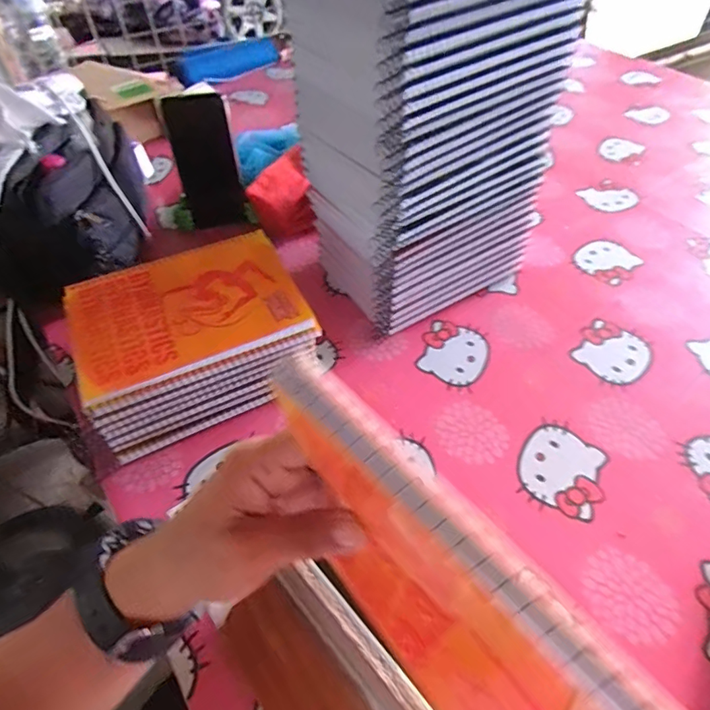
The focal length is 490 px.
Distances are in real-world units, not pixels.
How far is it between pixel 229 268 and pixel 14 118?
254mm

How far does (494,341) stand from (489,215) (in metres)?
0.133

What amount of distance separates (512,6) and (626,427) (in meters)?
0.365

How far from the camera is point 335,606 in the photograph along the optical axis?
0.263m

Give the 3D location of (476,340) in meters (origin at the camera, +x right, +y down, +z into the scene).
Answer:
(0.132, -0.015, 0.535)

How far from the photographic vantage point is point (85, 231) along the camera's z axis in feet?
1.693

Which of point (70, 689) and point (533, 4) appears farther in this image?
point (533, 4)

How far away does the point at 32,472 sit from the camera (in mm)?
1337

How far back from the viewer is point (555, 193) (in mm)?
704

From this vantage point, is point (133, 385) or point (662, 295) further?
point (662, 295)

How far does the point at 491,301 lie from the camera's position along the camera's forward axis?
572 mm

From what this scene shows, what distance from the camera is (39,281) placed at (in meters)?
0.542

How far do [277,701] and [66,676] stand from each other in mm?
143

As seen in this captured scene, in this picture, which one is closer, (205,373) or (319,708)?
(319,708)

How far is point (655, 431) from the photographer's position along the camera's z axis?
0.458 metres

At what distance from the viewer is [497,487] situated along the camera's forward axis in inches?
16.82

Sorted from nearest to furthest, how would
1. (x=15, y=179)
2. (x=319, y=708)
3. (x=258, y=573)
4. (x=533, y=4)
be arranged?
1. (x=258, y=573)
2. (x=319, y=708)
3. (x=533, y=4)
4. (x=15, y=179)

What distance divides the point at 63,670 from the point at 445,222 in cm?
42.9

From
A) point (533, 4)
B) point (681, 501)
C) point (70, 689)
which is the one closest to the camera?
point (70, 689)

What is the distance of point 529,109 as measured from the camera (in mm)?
441

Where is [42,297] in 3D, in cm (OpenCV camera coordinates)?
(-35.6, -6.5, 55.8)

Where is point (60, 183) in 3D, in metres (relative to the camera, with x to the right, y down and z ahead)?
(-0.301, -0.175, 0.500)

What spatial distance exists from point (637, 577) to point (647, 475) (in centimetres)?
9.3
